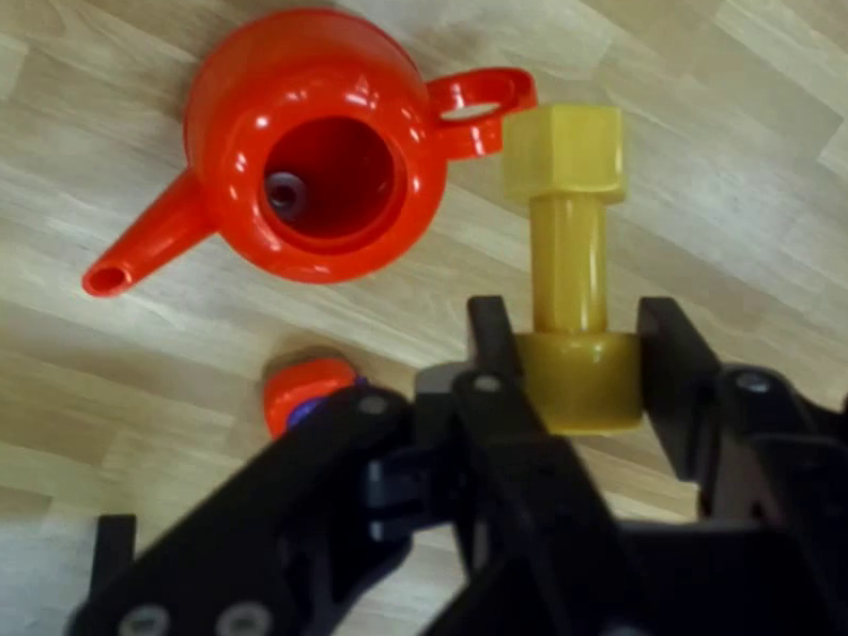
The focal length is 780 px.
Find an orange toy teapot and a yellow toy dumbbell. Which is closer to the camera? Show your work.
Orange toy teapot: pixel (319, 60), depth ≈ 28.3 cm
Yellow toy dumbbell: pixel (570, 263), depth ≈ 16.2 cm
Compare the depths: 16.2 < 28.3
Closer: yellow toy dumbbell
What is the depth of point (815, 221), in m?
0.461
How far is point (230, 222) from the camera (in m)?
0.292
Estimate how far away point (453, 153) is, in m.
0.300
